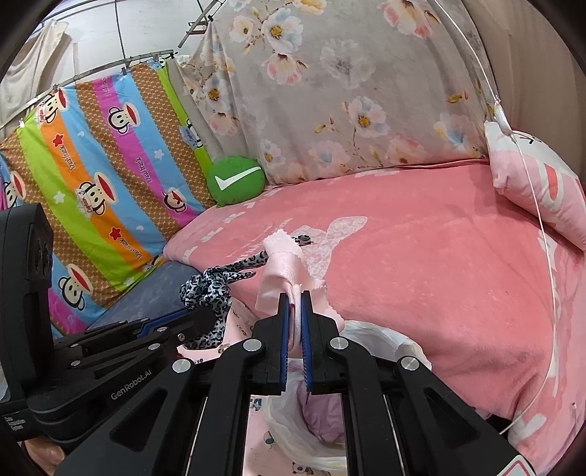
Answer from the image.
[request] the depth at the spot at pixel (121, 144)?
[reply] 796 mm
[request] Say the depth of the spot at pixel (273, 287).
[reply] 128 mm
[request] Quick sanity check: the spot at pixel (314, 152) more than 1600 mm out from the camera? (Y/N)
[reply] N
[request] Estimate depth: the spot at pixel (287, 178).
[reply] 1198 mm
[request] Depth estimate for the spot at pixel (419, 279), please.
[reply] 346 mm
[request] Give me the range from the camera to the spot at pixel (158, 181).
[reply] 1002 mm
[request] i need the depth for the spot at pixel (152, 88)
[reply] 862 mm
